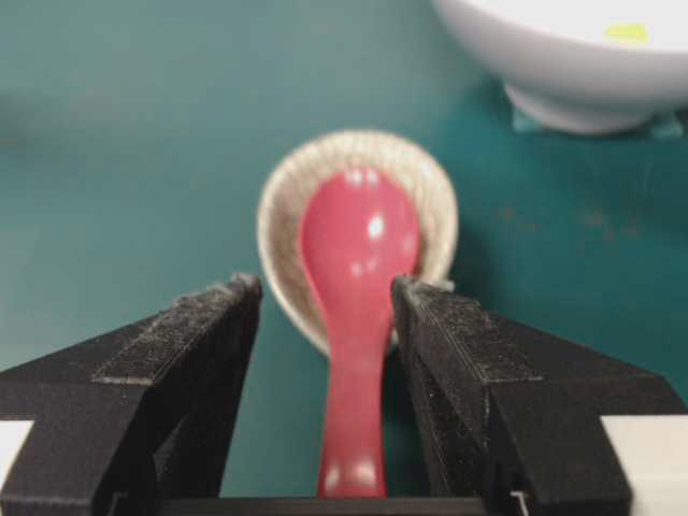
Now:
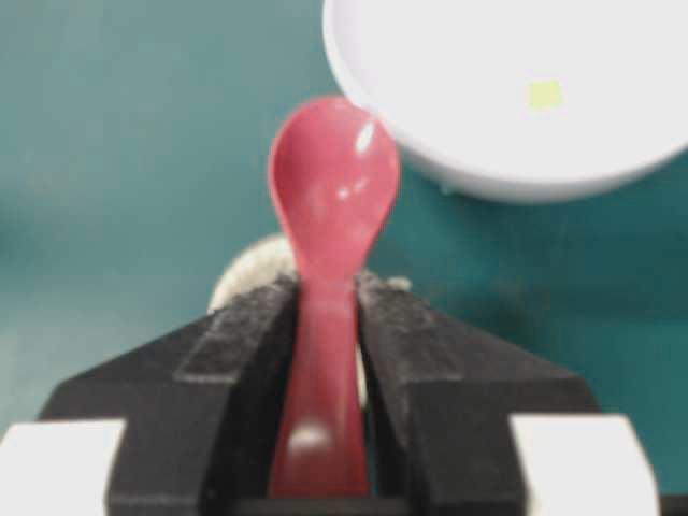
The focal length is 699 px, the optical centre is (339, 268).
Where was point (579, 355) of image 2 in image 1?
[677, 286]
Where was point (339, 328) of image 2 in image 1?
moved
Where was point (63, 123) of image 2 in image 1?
[118, 52]
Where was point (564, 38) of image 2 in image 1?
out of view
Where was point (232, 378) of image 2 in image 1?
on the gripper
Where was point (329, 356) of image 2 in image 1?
moved
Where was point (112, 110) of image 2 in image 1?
[169, 45]
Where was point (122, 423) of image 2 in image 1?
on the gripper
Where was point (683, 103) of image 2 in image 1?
out of view
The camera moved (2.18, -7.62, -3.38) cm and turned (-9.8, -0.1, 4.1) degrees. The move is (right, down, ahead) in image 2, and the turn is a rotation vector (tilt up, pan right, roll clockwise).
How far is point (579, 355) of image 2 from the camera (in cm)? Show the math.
Match in image 1: (677, 286)
Lens distortion: small
Without the rotation = (677, 286) rotated by (9.8, 0.1, -4.1) degrees = (679, 141)
Disparity in y = 141 - 355 = -214 px
Pixels from centre = 141 - 268 = -127 px
Depth = (focal length * move down - pixels from centre * move ahead) / disparity = (699 * (-7.62) - (-127) * (-3.38)) / (-214) = (-5326.38 - 429.26) / (-214) = -5755.64 / (-214) = 26.9 cm
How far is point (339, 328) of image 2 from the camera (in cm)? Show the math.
Match in image 1: it moved, so can't triangulate
Depth ~ 13.5 cm
